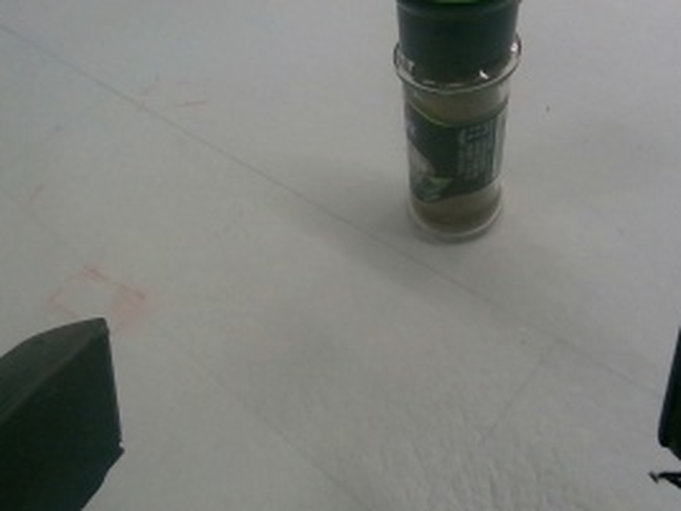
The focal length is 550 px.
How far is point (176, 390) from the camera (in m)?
0.220
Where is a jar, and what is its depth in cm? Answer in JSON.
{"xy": [453, 125], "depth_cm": 19.0}
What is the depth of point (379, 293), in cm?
23.1
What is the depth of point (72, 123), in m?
0.336
